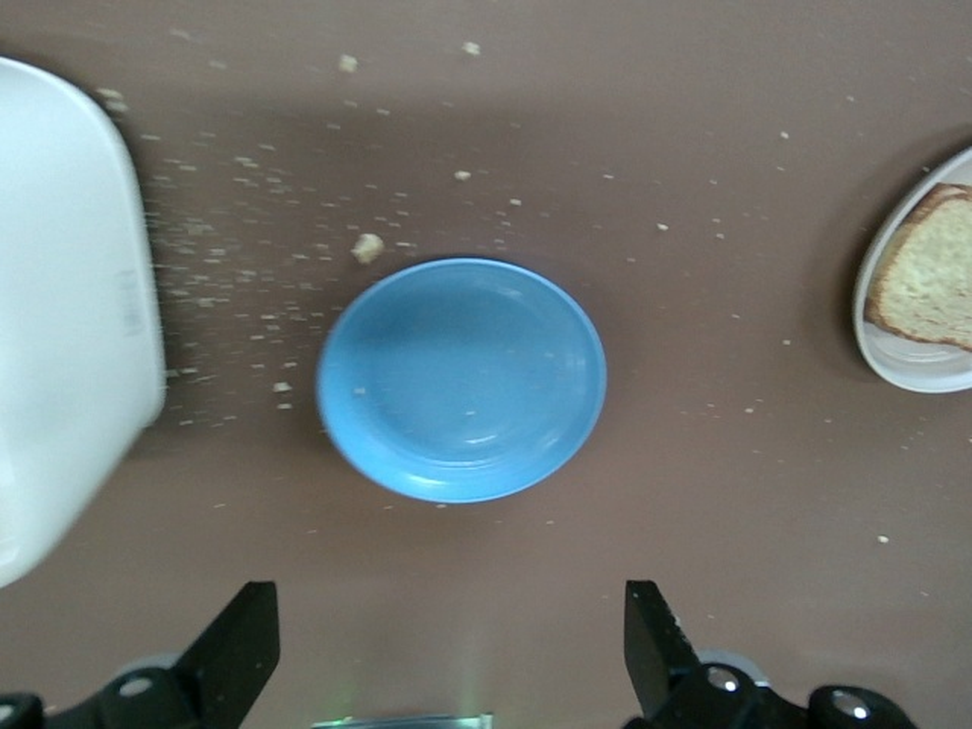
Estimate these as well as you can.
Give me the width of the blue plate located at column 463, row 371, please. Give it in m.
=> My estimate is 0.199 m.
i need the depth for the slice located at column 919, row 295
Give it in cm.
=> Somewhere near 43.0 cm.
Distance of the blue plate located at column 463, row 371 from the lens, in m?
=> The camera is 0.423 m from the blue plate located at column 463, row 371.
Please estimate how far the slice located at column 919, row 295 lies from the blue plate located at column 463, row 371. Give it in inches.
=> Around 13.4 in, point to point.
